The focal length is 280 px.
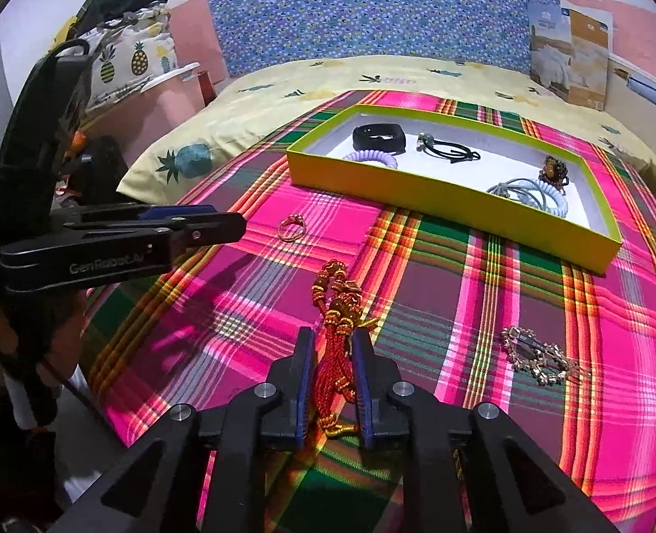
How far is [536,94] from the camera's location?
2.529 ft

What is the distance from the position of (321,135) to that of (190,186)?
1.609 ft

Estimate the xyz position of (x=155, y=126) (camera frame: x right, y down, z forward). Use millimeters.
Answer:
(-648, -523, 802)

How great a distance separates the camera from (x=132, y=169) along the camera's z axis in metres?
0.604

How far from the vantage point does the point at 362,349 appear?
0.336 feet

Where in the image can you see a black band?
(378, 137)

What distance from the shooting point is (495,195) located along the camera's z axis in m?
0.150

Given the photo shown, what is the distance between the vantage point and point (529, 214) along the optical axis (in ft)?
0.470

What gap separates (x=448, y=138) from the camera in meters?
0.267

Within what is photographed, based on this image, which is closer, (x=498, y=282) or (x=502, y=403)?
(x=502, y=403)

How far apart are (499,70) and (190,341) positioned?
1.677 m

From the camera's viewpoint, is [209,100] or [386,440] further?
[209,100]

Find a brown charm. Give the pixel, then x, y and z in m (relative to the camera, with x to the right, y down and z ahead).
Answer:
(555, 171), at (0.223, -0.094, 0.194)

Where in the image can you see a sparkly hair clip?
(534,356)

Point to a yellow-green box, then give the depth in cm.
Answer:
[446, 202], 17.5 cm

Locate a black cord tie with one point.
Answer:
[446,148]

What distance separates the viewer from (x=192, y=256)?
0.193 m

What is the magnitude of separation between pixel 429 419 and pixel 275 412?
0.139 ft

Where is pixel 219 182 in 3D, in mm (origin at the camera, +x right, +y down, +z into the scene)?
(-112, -86, 262)

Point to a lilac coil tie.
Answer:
(372,158)

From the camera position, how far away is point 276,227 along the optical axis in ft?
0.669

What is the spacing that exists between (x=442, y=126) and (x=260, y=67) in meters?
1.398

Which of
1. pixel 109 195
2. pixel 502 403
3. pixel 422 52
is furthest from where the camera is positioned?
pixel 422 52
